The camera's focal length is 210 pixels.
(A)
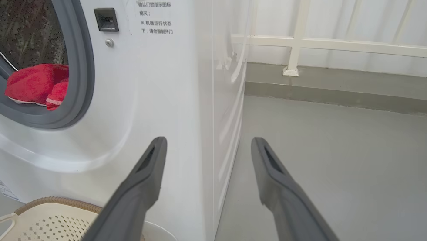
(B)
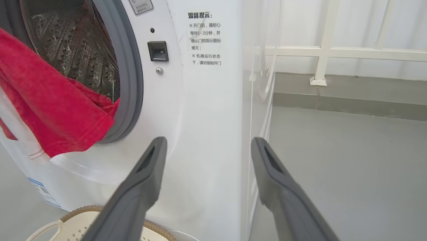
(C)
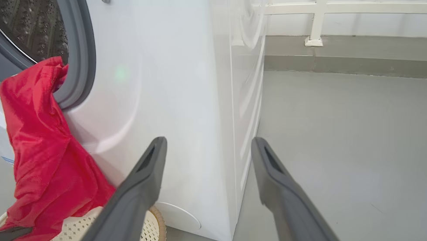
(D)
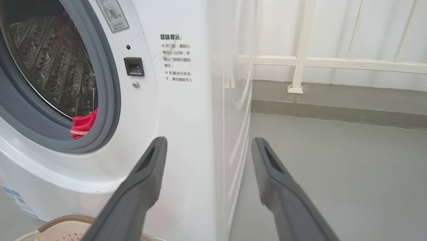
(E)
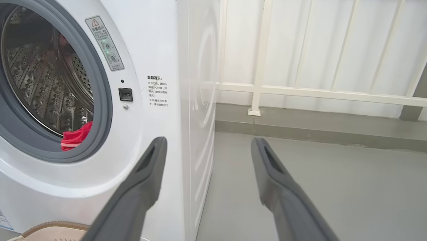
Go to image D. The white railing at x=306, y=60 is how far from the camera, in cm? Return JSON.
{"estimate_cm": 108.5}
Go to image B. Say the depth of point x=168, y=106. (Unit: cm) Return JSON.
{"estimate_cm": 27.3}
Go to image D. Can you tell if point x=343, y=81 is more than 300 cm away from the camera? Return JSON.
{"estimate": false}
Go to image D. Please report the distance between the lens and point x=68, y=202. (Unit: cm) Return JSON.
{"estimate_cm": 44.0}
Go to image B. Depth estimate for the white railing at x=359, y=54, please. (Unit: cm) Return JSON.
{"estimate_cm": 99.3}
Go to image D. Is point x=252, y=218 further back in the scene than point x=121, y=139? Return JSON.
{"estimate": true}
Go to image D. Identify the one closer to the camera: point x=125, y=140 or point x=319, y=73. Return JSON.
{"estimate": "point x=125, y=140"}
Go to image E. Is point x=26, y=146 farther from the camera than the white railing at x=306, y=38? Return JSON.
{"estimate": false}
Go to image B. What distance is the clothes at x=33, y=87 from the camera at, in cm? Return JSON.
{"estimate_cm": 21.6}
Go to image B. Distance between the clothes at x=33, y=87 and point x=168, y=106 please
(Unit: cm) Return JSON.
{"estimate_cm": 14.9}
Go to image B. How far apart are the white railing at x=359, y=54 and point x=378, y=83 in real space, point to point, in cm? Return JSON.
{"estimate_cm": 19.8}
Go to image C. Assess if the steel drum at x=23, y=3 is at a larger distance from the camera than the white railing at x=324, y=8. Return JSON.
{"estimate": false}
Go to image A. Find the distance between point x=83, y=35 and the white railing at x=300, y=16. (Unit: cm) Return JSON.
{"estimate_cm": 98.6}
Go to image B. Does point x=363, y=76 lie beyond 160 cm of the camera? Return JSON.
{"estimate": false}
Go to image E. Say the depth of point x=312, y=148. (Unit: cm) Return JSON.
{"estimate_cm": 113.4}
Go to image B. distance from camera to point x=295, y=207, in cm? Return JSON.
{"estimate_cm": 6.9}
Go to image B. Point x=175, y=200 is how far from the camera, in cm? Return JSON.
{"estimate_cm": 35.0}
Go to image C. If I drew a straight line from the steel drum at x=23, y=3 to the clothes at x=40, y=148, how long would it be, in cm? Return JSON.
{"estimate_cm": 46.3}
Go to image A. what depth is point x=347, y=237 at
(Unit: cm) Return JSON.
{"estimate_cm": 49.7}
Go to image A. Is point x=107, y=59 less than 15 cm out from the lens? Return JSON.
{"estimate": false}
